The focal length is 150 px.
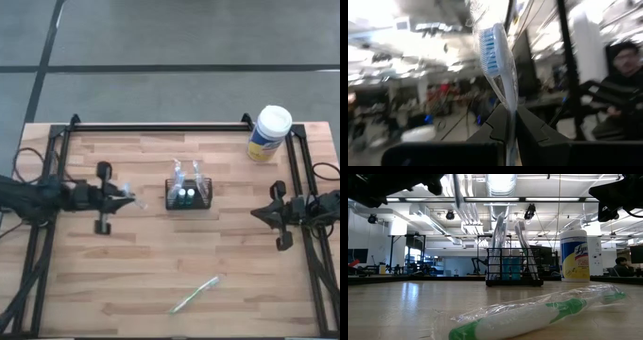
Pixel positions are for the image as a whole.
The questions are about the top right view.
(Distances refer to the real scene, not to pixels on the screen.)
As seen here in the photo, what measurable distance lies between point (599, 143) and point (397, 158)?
4.8 centimetres

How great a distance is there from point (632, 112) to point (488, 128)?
0.84 m

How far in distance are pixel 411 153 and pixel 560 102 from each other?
1.16 meters

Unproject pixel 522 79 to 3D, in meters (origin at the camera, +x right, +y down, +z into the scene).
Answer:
(0.227, -0.039, 1.304)

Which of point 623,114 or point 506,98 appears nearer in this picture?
point 506,98

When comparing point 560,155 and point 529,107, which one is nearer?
point 560,155

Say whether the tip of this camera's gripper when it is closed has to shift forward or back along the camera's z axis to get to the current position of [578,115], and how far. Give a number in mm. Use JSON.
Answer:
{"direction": "forward", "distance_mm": 537}

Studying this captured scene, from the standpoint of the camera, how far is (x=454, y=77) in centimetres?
453.3

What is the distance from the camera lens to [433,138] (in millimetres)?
533

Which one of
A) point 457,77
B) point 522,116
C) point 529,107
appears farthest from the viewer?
point 457,77

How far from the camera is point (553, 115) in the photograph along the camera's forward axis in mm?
1086

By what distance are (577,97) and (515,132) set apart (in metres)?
0.64

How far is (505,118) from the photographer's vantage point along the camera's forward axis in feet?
0.26

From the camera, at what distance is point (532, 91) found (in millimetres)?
1182

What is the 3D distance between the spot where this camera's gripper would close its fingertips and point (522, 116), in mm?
27

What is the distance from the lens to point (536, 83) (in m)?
1.07

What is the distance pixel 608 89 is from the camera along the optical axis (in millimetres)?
729

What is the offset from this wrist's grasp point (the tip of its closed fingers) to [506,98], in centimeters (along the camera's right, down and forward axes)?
(-0.4, -1.1, -1.9)

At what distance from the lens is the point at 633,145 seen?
0.04 meters

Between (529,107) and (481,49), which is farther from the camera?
(529,107)

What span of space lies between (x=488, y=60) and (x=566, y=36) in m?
0.65

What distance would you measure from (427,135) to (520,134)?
51.8cm

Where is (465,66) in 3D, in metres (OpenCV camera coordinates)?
(-0.950, -0.561, 4.574)

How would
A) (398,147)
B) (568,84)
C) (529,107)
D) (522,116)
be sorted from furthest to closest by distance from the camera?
(529,107) → (568,84) → (522,116) → (398,147)

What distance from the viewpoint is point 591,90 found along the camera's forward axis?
0.77 metres

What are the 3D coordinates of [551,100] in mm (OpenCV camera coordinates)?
(402, 118, 1086)

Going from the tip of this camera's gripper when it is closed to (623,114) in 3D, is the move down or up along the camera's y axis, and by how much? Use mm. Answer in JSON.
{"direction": "down", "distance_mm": 115}
